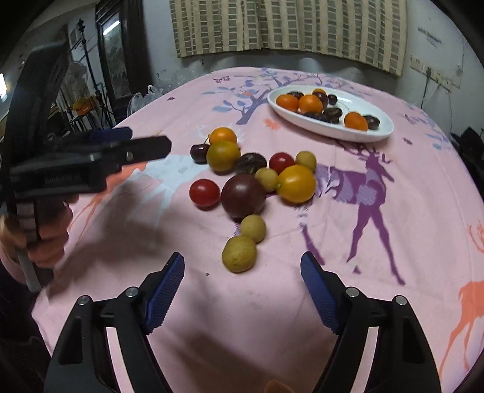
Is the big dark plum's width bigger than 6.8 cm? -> no
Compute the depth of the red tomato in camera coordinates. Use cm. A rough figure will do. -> 18
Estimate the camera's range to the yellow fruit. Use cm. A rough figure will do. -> 17
